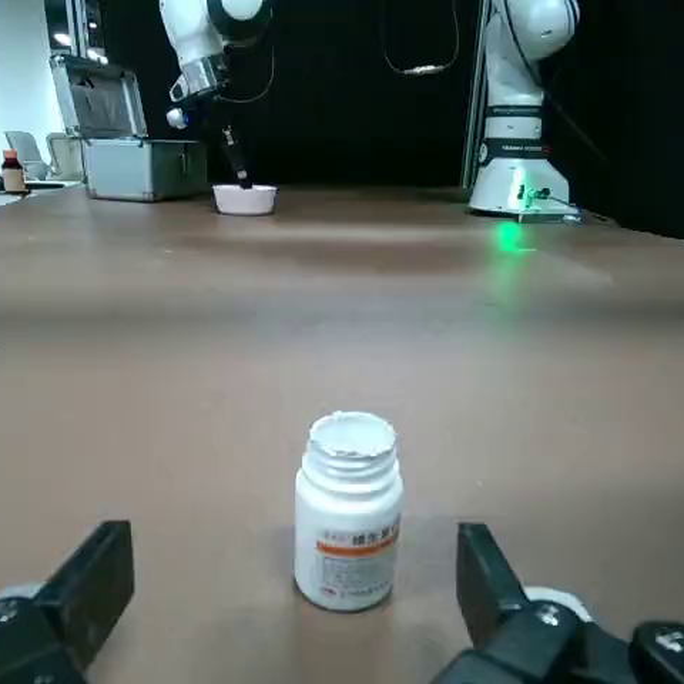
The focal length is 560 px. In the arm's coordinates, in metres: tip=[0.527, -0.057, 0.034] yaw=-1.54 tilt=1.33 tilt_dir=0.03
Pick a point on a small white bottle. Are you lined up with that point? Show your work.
Small white bottle: at (348, 478)
Going straight down, the gripper lands at: (299, 624)
Gap right in the picture ≈ 0.014 m
Gap up in the picture ≈ 0.011 m
Picture right, in the arm's axes = (cos(yaw), sin(yaw)) = (cos(-1.54), sin(-1.54)) = (0.031, -1.000)
Picture up, in the arm's axes = (-sin(yaw), cos(yaw)) = (1.000, 0.031)
Move = gap right * picture right + gap up * picture up = 0.014 * (0.031, -1.000) + 0.011 * (1.000, 0.031) = (0.011, -0.014) m
Target = tip + move = (0.527, -0.057) + (0.011, -0.014) = (0.538, -0.071) m
Length of the move = sqrt(0.011^2 + (-0.014)^2) = 0.018 m
Lined up (within 0.02 m)? 0.018 < 0.02, so yes
